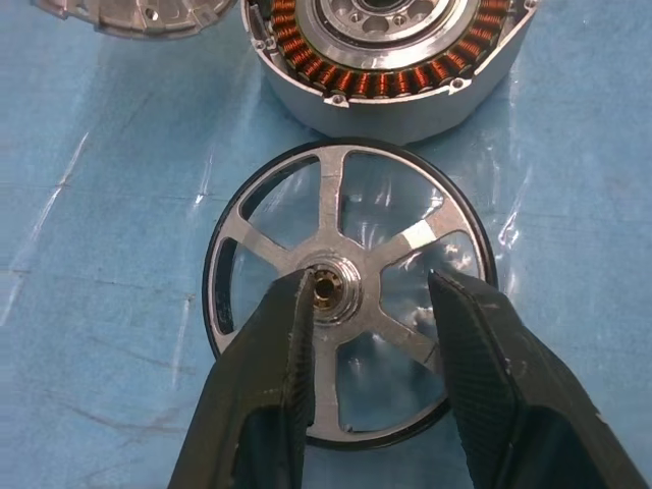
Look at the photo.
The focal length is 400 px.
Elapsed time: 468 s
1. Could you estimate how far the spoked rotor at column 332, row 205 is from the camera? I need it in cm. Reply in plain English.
Its depth is about 12.6 centimetres.
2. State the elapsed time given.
The elapsed time is 468 s.
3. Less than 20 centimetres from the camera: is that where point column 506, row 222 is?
yes
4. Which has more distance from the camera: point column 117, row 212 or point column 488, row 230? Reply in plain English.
Farther: point column 117, row 212
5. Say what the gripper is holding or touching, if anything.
The gripper isn't clearly holding anything; its open fingers are over the spoked metal wheel.
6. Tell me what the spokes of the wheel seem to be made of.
Silvery metal
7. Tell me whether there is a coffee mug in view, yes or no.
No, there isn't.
